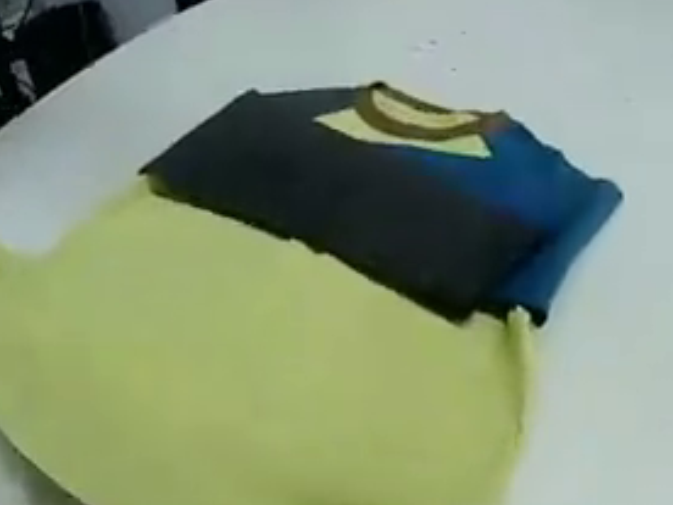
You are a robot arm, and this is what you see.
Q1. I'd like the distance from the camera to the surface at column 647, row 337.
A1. 25.2 cm

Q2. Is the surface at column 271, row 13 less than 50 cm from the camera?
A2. no

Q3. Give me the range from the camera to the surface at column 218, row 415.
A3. 23.3 cm

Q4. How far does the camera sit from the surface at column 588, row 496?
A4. 19.5 cm

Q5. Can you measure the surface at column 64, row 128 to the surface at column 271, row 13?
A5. 34.3 cm

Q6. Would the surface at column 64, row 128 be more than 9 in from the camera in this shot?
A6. yes

